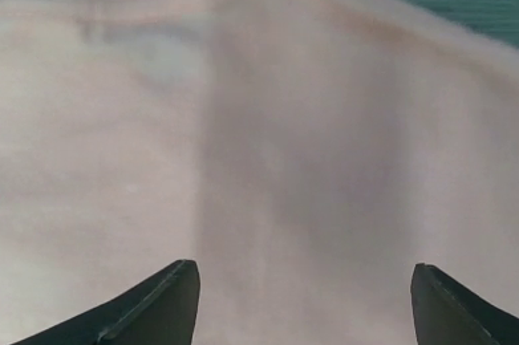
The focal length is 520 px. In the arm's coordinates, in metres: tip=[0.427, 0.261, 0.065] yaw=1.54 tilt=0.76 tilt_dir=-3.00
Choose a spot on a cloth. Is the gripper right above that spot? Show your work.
Cloth: pixel (198, 94)
Where the gripper would land: (323, 245)
Offset right in the picture ≈ -0.047 m
Offset up in the picture ≈ 0.056 m
Picture right, in the arm's axes = (cos(yaw), sin(yaw)) = (cos(1.54), sin(1.54)) = (0.031, 1.000)
Picture up, in the arm's axes = (-sin(yaw), cos(yaw)) = (-1.000, 0.031)
Move = offset right * picture right + offset up * picture up = -0.047 * (0.031, 1.000) + 0.056 * (-1.000, 0.031) = (-0.057, -0.045) m
New position = tip + move = (0.427, 0.261) + (-0.057, -0.045) = (0.370, 0.216) m
Length of the move = sqrt((-0.057)^2 + (-0.045)^2) = 0.073 m
Lined up (within 0.02 m)? 0.073 >= 0.02, so no
